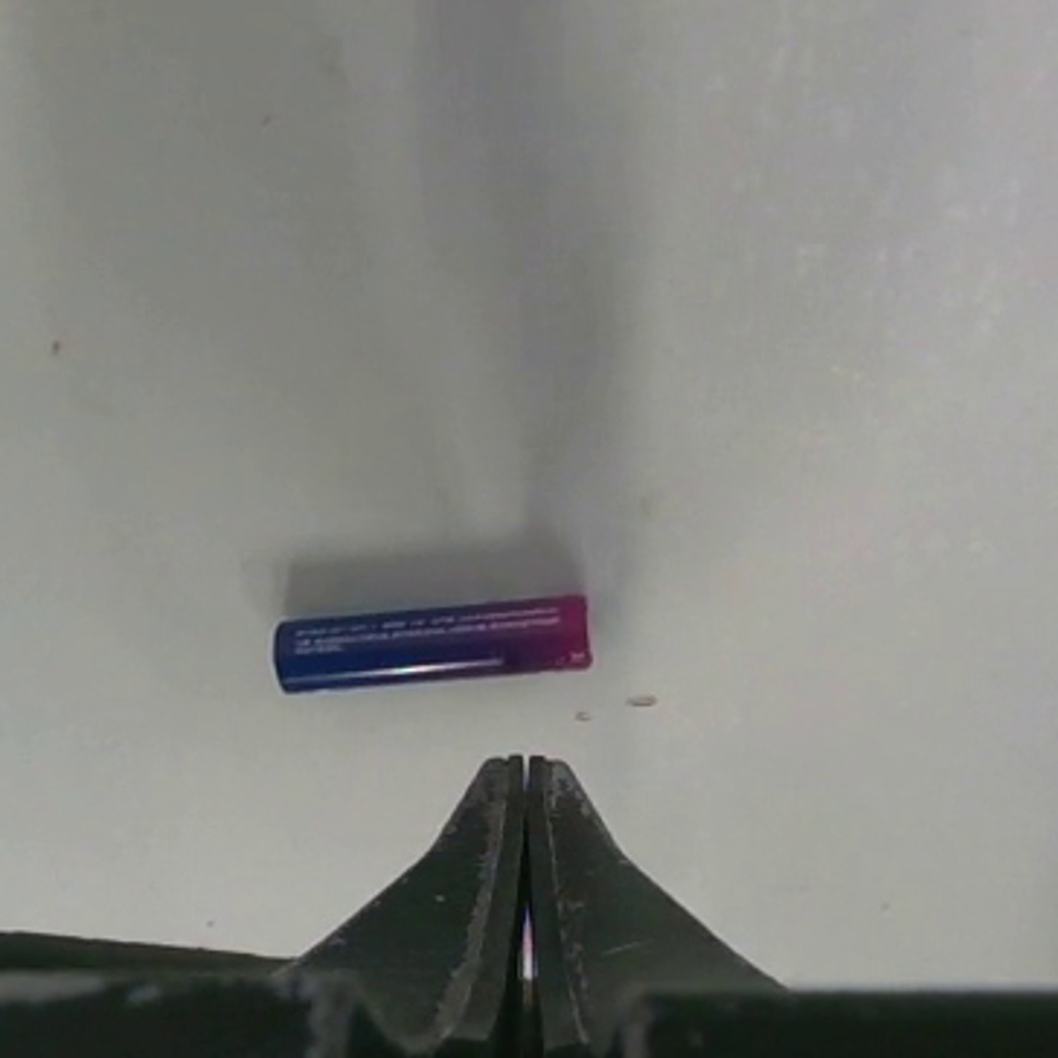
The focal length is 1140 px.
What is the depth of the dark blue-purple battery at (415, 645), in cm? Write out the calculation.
Real size ≈ 4.3 cm
Edge pixels: (273, 657), (586, 631)
Size in the image = √((586 - 273)² + (657 - 631)²) = 314 px
Distance from the camera = focal length · real size / size in the image = 1140 · 4.3 / 314 = 15.6 cm
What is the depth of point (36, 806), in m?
0.180
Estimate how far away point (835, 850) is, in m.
0.175
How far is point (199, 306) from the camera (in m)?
0.142
